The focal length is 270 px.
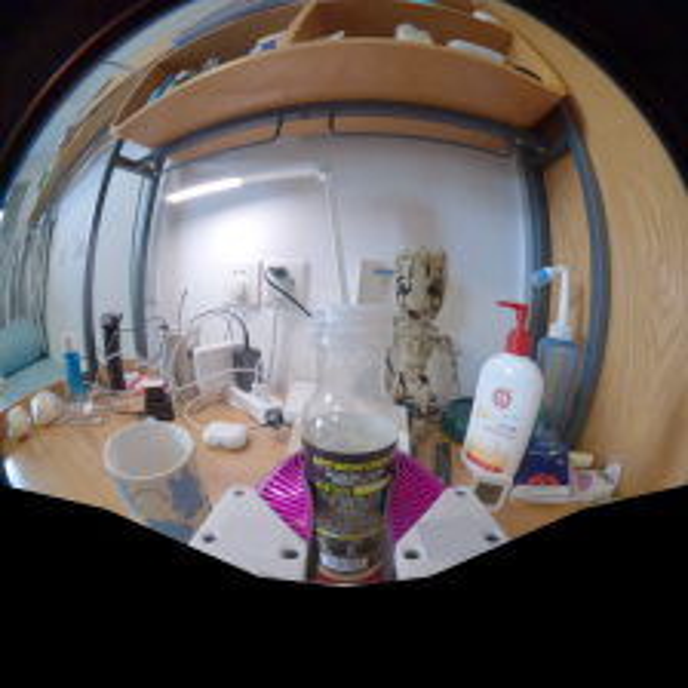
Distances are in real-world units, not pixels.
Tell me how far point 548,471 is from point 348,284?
16.76 inches

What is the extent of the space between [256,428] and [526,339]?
36.0cm

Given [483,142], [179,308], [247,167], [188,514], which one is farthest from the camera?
[179,308]

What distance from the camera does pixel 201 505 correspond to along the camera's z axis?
6.13 inches

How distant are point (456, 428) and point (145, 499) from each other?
0.367 meters

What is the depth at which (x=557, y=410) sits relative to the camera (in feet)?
0.918

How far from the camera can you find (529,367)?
0.715 feet

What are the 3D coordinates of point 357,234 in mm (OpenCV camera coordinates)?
(22, -193, 456)

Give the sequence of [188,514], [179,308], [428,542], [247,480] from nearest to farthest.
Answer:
1. [428,542]
2. [188,514]
3. [247,480]
4. [179,308]

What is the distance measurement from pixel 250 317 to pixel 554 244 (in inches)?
23.85

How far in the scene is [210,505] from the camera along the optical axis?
0.574ft

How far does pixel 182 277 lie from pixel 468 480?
2.126ft

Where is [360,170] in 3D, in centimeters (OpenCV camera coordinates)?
(2.9, -32.5, 43.1)

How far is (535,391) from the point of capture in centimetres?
21.3

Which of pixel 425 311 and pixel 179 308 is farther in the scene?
pixel 179 308

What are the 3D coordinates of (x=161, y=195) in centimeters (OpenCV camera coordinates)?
(-47.6, -38.1, 48.3)

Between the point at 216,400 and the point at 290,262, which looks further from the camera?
the point at 290,262

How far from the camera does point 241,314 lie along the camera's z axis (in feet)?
1.661

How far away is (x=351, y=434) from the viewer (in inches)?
3.85

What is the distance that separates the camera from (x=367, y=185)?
1.431 feet

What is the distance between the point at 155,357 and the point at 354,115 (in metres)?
0.654

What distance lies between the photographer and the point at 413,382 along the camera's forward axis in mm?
353
